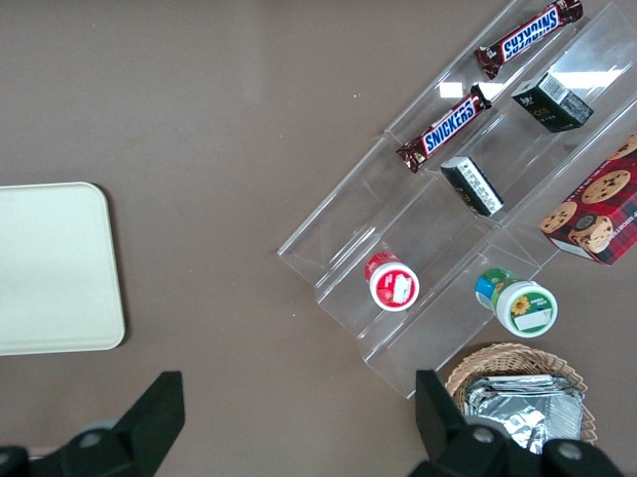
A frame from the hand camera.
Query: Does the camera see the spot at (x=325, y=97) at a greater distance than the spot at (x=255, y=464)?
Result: No
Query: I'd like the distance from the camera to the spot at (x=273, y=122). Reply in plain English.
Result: 0.582m from the camera.
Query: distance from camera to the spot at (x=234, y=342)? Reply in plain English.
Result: Looks like 0.642m.
